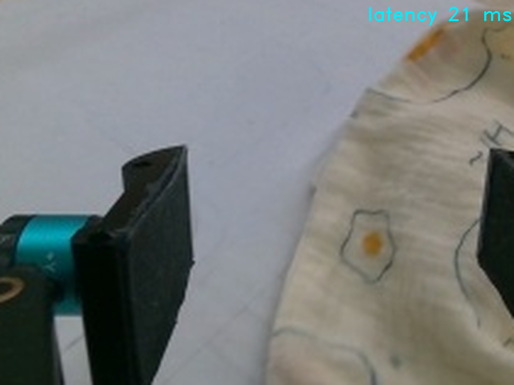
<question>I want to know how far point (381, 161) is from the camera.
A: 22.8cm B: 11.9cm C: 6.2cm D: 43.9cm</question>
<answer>A</answer>
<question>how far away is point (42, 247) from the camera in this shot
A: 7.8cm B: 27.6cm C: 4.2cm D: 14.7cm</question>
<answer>A</answer>
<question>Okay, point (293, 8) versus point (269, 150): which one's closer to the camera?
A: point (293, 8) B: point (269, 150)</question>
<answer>B</answer>
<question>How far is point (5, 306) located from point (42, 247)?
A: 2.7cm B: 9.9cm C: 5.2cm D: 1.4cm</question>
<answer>D</answer>
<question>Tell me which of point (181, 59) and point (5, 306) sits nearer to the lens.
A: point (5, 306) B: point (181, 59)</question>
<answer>A</answer>
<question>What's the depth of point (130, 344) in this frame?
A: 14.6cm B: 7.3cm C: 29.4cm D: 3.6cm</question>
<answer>B</answer>
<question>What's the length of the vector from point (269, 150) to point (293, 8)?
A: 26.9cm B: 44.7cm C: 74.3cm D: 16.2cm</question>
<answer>D</answer>
